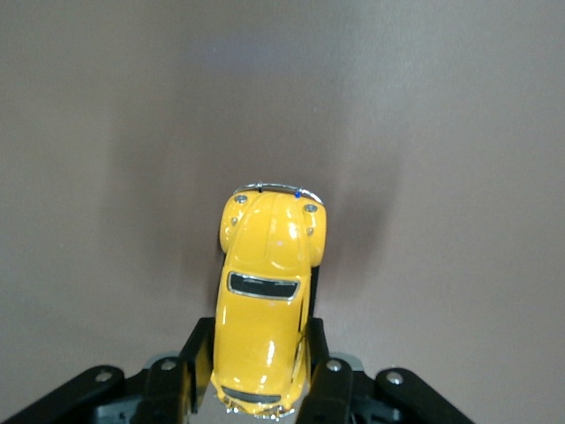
* **farther from viewpoint the point at 379,389 vs the yellow beetle car seen at 267,305:** the yellow beetle car seen at 267,305
* **the point at 379,389 to the yellow beetle car seen at 267,305 dist:** 5 cm
* **the point at 202,245 ↔ the point at 191,93 distance:** 7 cm
* **true distance the point at 158,18 to the point at 349,239:** 14 cm
* **the point at 2,182 distance from viewpoint:** 17 cm
* **the point at 158,18 range from camera:** 16 cm
